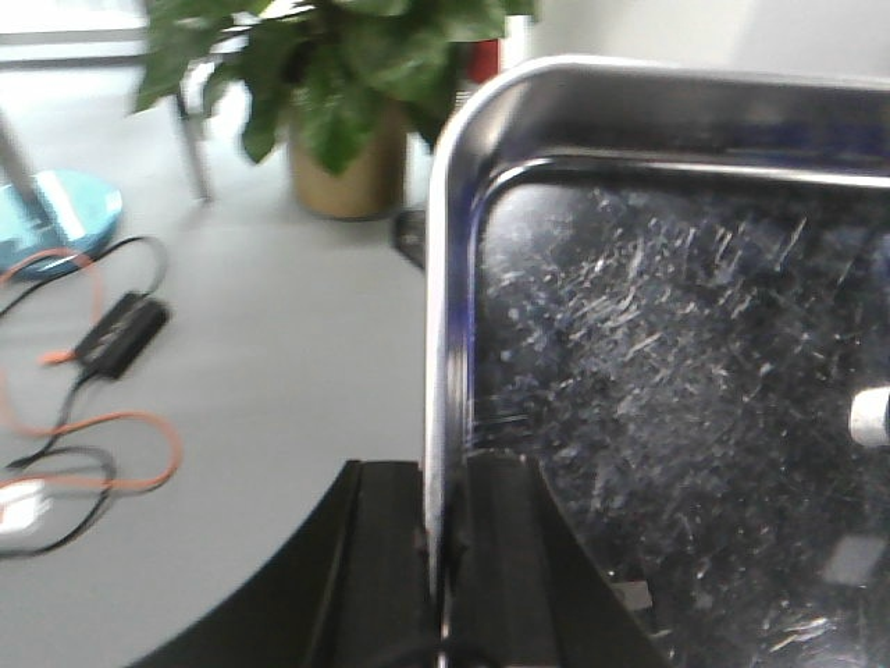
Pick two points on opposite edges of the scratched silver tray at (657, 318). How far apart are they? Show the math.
Real size: about 14.2 cm
Edge pixels: (657, 67), (657, 638)
Apparent size = 638 - 67 = 571 px
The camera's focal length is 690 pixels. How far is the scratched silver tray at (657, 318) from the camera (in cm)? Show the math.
Depth = focal length * real size / apparent size = 690 * 14.2 / 571 = 17.2 cm
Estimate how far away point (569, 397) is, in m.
0.157
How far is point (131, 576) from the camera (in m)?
1.075
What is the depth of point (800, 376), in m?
0.175
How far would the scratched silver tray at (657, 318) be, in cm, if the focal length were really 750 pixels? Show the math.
Depth = focal length * real size / apparent size = 750 * 14.2 / 571 = 18.7 cm
